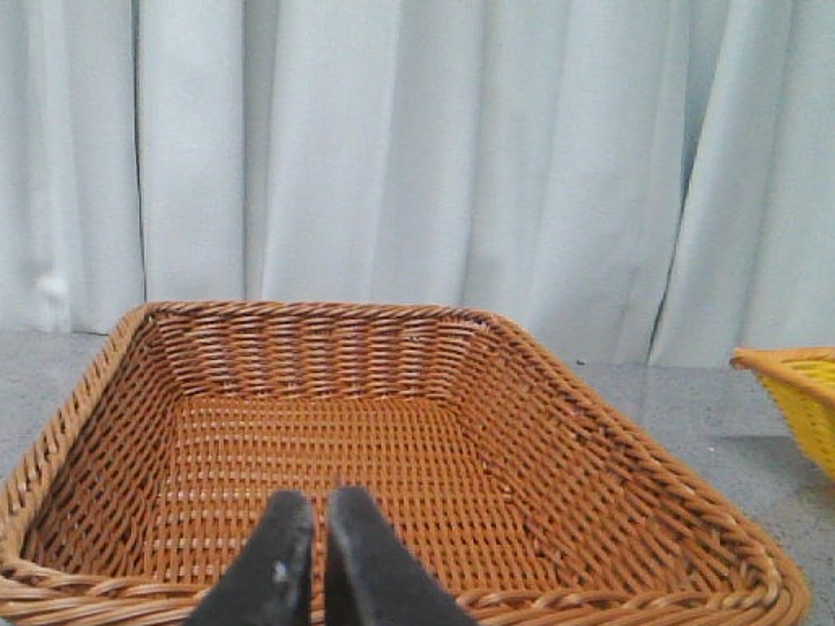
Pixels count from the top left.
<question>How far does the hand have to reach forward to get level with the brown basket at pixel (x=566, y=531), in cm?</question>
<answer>19.3 cm.</answer>
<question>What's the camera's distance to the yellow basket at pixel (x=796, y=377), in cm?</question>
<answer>43.7 cm.</answer>
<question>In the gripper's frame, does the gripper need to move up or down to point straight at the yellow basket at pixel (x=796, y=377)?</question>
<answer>Down.</answer>
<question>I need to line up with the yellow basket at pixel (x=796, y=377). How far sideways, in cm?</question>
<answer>Right 26.4 cm.</answer>
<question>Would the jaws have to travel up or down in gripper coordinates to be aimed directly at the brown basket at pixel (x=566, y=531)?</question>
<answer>Down.</answer>
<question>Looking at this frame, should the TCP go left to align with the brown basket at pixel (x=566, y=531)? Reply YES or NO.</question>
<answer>NO.</answer>
